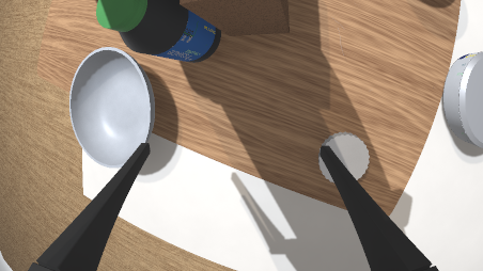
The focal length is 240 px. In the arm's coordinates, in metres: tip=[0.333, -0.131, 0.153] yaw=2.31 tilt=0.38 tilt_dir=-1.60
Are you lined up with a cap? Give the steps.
Cap: at (347, 154)
Where the gripper would land: (260, 127)
Offset right in the image ≈ 0.076 m
Offset up in the image ≈ -0.016 m
Image right, in the arm's axes = (cos(yaw), sin(yaw)) = (cos(2.31), sin(2.31)) = (-0.674, 0.739)
Image up, in the arm's axes = (-sin(yaw), cos(yaw)) = (-0.739, -0.674)
Move = offset right × image right + offset up × image up = 0.076 × (-0.674, 0.739) + (-0.016) × (-0.739, -0.674) = (-0.039, 0.067) m
Goal = tip + move = (0.333, -0.131) + (-0.039, 0.067) = (0.294, -0.064) m
Length of the move = √((-0.039)² + 0.067²) = 0.078 m
Lined up (within 0.02 m)? 0.078 ≥ 0.02, so no
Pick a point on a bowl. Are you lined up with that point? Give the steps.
Bowl: at (111, 106)
Where the gripper would land: (260, 127)
Offset right in the image ≈ -0.171 m
Offset up in the image ≈ 0.015 m
Image right, in the arm's axes = (cos(yaw), sin(yaw)) = (cos(2.31), sin(2.31)) = (-0.674, 0.739)
Image up, in the arm's axes = (-sin(yaw), cos(yaw)) = (-0.739, -0.674)
Move = offset right × image right + offset up × image up = -0.171 × (-0.674, 0.739) + 0.015 × (-0.739, -0.674) = (0.104, -0.136) m
Goal = tip + move = (0.333, -0.131) + (0.104, -0.136) = (0.437, -0.267) m
Length of the move = √(0.104² + (-0.136)²) = 0.171 m
Lined up (within 0.02 m)? 0.171 ≥ 0.02, so no
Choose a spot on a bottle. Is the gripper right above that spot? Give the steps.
Bottle: at (156, 21)
Where the gripper would land: (260, 127)
Offset right in the image ≈ -0.048 m
Offset up in the image ≈ 0.075 m
Image right, in the arm's axes = (cos(yaw), sin(yaw)) = (cos(2.31), sin(2.31)) = (-0.674, 0.739)
Image up, in the arm's axes = (-sin(yaw), cos(yaw)) = (-0.739, -0.674)
Move = offset right × image right + offset up × image up = -0.048 × (-0.674, 0.739) + 0.075 × (-0.739, -0.674) = (-0.023, -0.086) m
Goal = tip + move = (0.333, -0.131) + (-0.023, -0.086) = (0.310, -0.217) m
Length of the move = √((-0.023)² + (-0.086)²) = 0.089 m
Lined up (within 0.02 m)? 0.089 ≥ 0.02, so no
